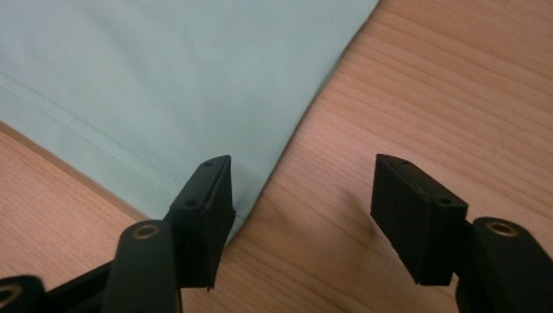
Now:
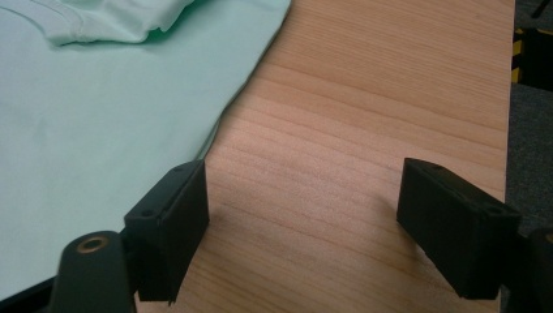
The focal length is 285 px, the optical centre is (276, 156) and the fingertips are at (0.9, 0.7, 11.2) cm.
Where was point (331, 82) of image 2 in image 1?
[445, 37]
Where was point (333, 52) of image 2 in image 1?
[446, 9]
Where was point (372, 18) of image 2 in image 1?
out of view
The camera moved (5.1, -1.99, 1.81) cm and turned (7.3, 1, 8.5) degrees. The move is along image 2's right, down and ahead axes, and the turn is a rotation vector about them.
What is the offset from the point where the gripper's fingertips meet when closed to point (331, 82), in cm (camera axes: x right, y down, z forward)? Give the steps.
Match in image 1: (445, 37)
Lens distortion: small
Without the rotation = (445, 37) rotated by (-7.3, -1, -8.5) degrees = (415, 57)
Disparity in x = 415 − 331 = 84 px
Pixels from centre = 415 − 276 = 139 px
Depth = (focal length × move right − pixels from centre × move ahead) ÷ disparity = (285 × 5.1 − 139 × 1.81) ÷ 84 = (1453.5 − 251.59) ÷ 84 = 1201.91 ÷ 84 = 14.3 cm
Right of the camera = (x − centre x) × depth ÷ focal length = (331 − 276) × 14.3 ÷ 285 = 2.8 cm
Down from the camera = (y − centre y) × depth ÷ focal length = (82 − 156) × 14.3 ÷ 285 = -3.7 cm
Offset = (right, down, depth) − fingertips = (2.8, -3.7, 14.3) − (0.9, 0.7, 11.2) = (1.9, -4.4, 3.1) cm
Between the fingers? no
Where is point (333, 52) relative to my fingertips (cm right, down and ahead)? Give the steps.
Match in image 1: (446, 9)
Lens distortion: small
Without the rotation = (446, 9) rotated by (-7.3, -1, -8.5) degrees = (410, 32)
Disparity in x = 410 − 333 = 77 px
Pixels from centre = 410 − 276 = 134 px
Depth = (focal length × move right − pixels from centre × move ahead) ÷ disparity = (285 × 5.1 − 134 × 1.81) ÷ 77 = (1453.5 − 242.54) ÷ 77 = 1210.96 ÷ 77 = 15.7 cm
Right of the camera = (x − centre x) × depth ÷ focal length = (333 − 276) × 15.7 ÷ 285 = 3.1 cm
Down from the camera = (y − centre y) × depth ÷ focal length = (52 − 156) × 15.7 ÷ 285 = -5.7 cm
Offset = (right, down, depth) − fingertips = (3.1, -5.7, 15.7) − (0.9, 0.7, 11.2) = (2.2, -6.4, 4.5) cm
Between the fingers? no
